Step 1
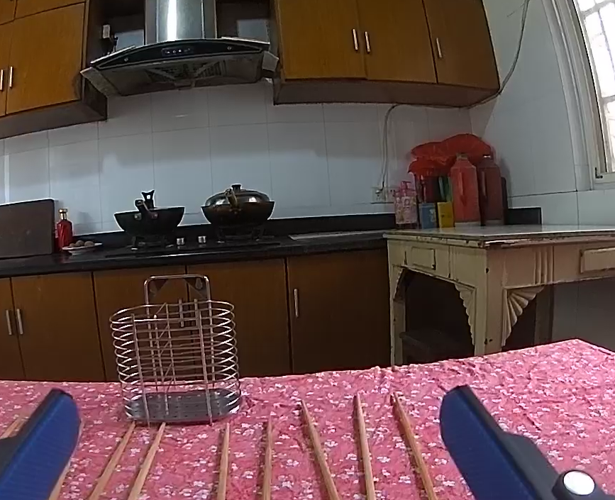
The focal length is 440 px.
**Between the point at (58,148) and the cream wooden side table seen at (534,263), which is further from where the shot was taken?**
The point at (58,148)

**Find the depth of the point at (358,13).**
Around 6.1 ft

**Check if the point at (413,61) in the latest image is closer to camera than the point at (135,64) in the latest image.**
No

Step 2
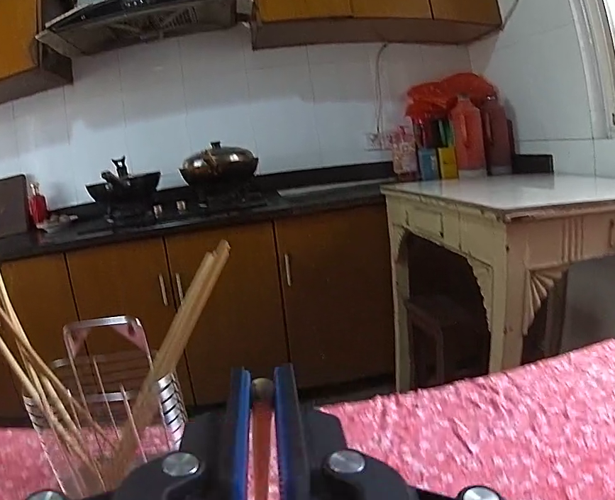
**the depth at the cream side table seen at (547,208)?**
Around 2.4 ft

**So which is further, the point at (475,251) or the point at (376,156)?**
The point at (376,156)

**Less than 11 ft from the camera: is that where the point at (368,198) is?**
Yes

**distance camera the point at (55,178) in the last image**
Around 6.0 ft

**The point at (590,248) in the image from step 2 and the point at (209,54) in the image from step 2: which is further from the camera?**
The point at (209,54) in the image from step 2

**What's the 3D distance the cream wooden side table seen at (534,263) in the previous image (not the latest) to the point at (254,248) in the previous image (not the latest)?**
Around 3.5 ft

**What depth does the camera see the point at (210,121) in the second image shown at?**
Around 6.3 ft

